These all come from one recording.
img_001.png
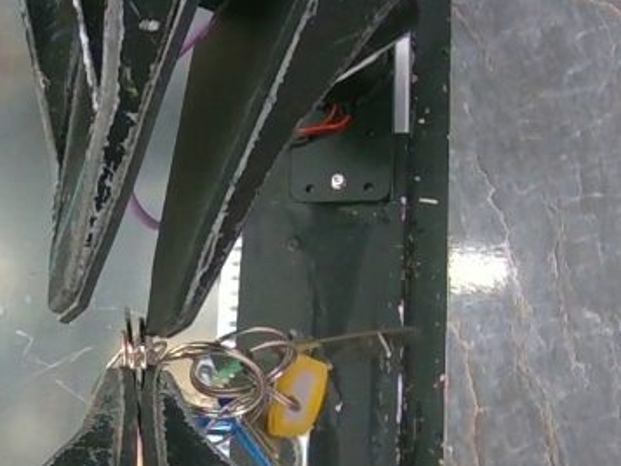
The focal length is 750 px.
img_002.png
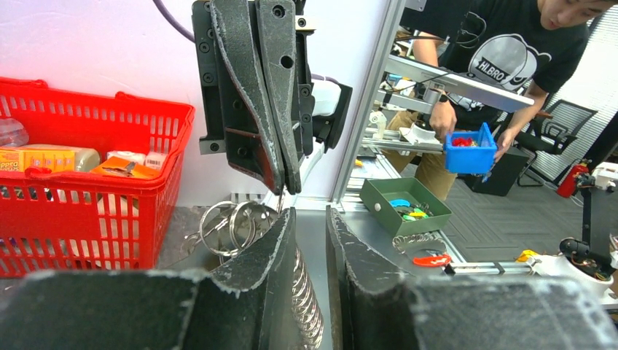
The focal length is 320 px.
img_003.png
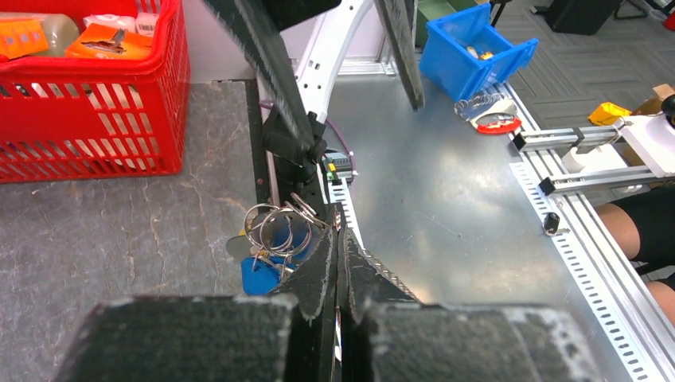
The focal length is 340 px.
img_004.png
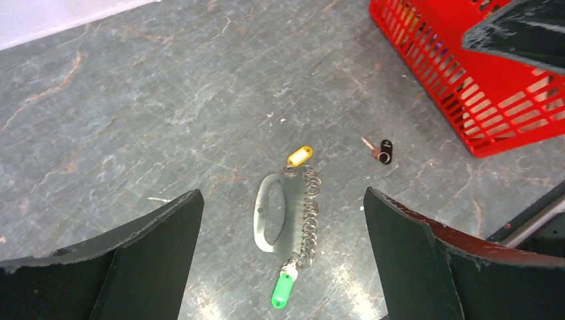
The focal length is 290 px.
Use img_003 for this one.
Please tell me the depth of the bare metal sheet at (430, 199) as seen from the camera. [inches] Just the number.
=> 23.9
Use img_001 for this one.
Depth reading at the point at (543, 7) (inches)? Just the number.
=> 22.3
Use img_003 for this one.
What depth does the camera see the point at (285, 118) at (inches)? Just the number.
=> 5.7
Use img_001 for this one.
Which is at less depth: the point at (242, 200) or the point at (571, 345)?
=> point at (242, 200)
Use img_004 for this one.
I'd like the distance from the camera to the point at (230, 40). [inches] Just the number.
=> 22.0
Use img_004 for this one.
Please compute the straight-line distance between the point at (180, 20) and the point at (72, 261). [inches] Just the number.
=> 23.8
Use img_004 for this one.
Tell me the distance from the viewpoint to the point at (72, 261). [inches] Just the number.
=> 2.5
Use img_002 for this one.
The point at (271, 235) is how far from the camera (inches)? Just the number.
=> 4.2
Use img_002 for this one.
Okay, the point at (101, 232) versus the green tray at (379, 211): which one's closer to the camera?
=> point at (101, 232)
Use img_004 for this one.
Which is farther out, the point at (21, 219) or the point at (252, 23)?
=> point at (252, 23)
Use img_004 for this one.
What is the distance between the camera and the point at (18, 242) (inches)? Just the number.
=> 16.1
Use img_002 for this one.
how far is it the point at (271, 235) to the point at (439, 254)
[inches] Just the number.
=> 31.1
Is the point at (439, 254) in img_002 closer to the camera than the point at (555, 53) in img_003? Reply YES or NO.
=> YES
